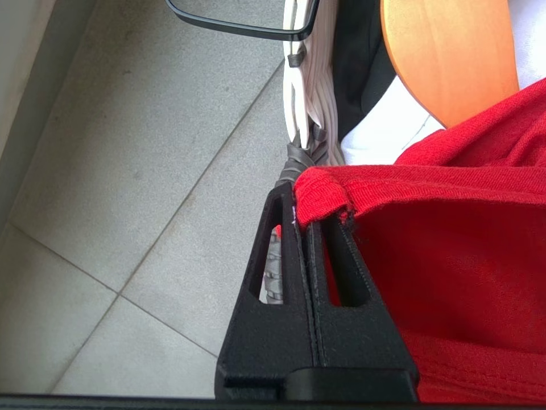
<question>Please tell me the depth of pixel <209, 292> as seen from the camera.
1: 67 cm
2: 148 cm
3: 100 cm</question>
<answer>1</answer>
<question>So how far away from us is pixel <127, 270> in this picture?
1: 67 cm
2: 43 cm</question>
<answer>1</answer>
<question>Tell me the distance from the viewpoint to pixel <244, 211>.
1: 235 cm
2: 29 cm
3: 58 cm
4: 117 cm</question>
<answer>3</answer>
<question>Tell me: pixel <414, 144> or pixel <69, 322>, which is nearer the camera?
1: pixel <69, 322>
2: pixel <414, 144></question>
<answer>2</answer>
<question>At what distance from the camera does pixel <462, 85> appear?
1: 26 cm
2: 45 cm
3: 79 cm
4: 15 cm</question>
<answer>4</answer>
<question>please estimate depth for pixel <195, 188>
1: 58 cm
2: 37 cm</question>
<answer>1</answer>
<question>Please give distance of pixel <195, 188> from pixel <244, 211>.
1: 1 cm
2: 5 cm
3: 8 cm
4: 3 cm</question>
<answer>3</answer>
